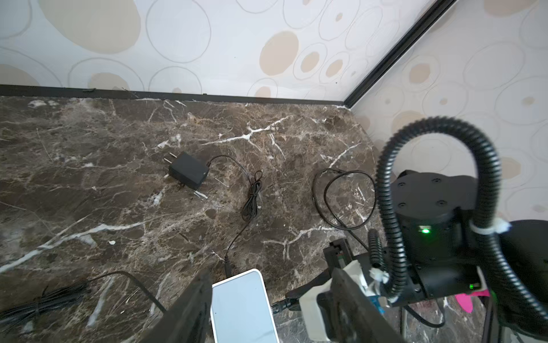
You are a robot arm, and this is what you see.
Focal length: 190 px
* **the black power lead located at (250, 210) lateral offset from jaws:** left 3.3 cm
* **the black power lead located at (250, 210) forward separation from the gripper tips along the tool axis:** 21.1 cm
* **the plug located at (187, 170) ahead of fingertips along the gripper's pointing direction:** 20.0 cm
* **required lateral move for the plug located at (187, 170):** left
